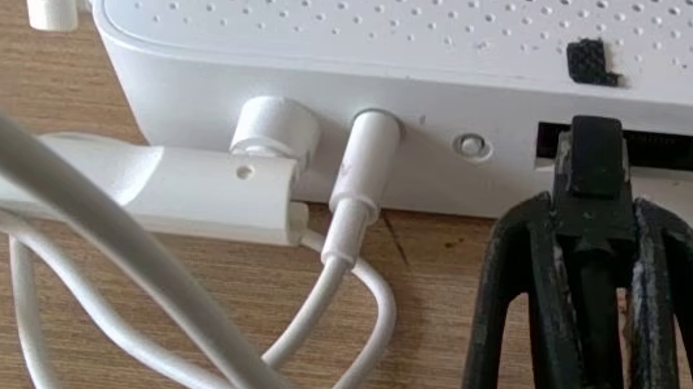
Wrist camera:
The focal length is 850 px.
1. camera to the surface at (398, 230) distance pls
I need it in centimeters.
15.6
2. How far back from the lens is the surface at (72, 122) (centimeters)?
18.2
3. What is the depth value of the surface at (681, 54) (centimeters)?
13.1
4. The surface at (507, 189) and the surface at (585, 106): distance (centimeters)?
2.2
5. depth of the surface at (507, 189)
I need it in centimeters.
14.6
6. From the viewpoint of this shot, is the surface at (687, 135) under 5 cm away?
No
